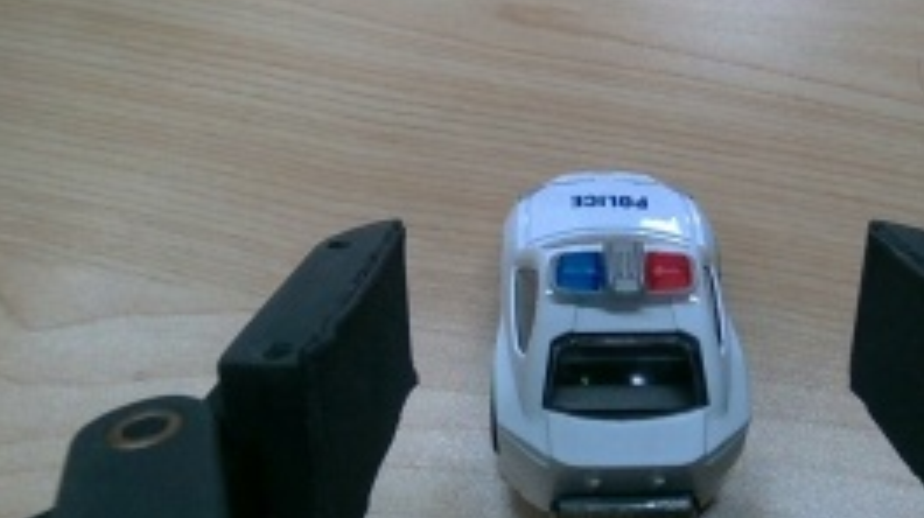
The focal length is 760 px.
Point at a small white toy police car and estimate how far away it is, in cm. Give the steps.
Position in the image: (621, 414)
Edges: (498, 350), (740, 350)
Apparent size = 740 - 498 = 242 px
Real size ~ 3.8 cm
Distance = focal length * real size / apparent size = 760 * 3.8 / 242 = 11.9 cm
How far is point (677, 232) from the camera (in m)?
0.135
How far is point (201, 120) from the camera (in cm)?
17.9
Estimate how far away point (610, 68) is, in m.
0.189
